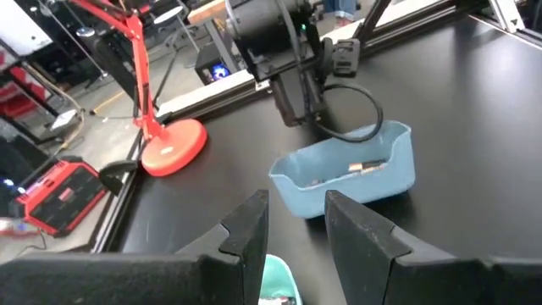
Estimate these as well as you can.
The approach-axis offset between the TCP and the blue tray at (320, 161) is 23.0 cm.
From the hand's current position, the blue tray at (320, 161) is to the right.
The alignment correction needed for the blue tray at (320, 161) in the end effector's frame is 4.9 cm right and 7.1 cm down.
